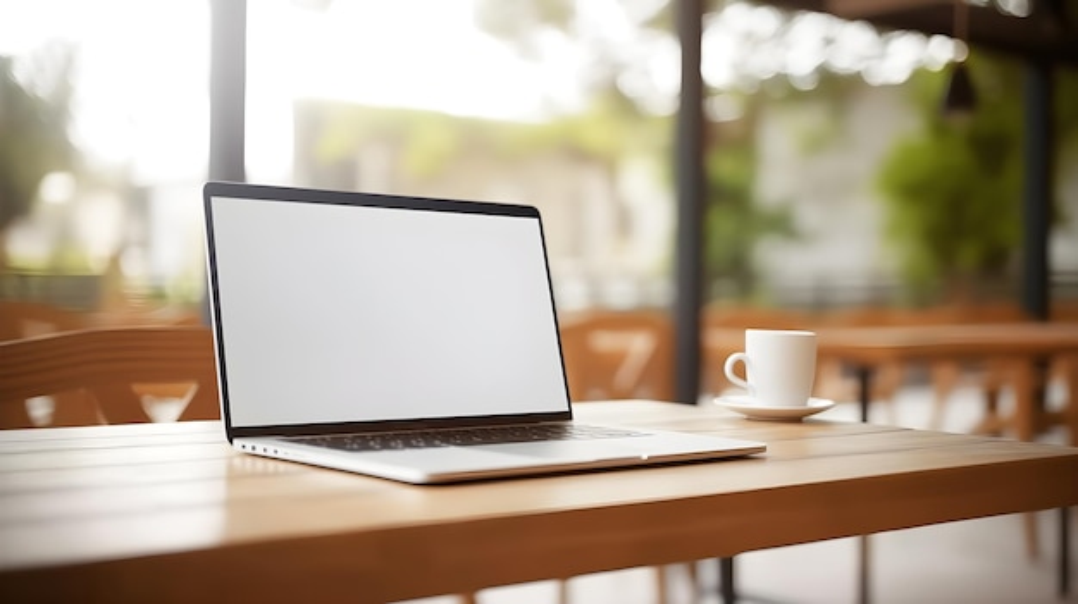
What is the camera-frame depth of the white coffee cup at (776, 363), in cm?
131.1
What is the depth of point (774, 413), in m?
1.300
